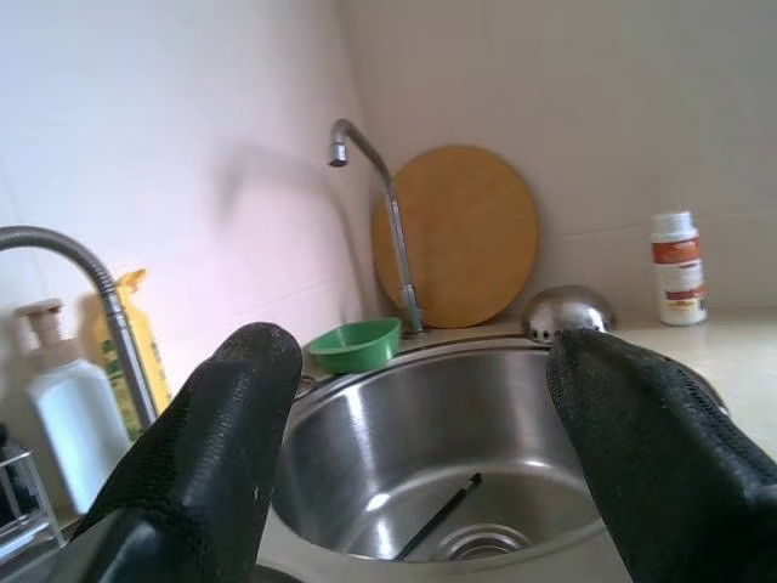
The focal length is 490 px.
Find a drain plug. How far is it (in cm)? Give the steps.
Position in the image: (476, 541)
Edge pixels: (439, 545), (524, 536)
Apparent span = √((524 - 439)² + (545 - 536)²) = 85 px
Actual span ≈ 9.2 cm
Distance = focal length × actual span / apparent span = 490 × 9.2 / 85 = 53.0 cm
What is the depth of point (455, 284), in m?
0.765
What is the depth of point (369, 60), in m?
0.824
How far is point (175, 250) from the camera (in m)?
0.555
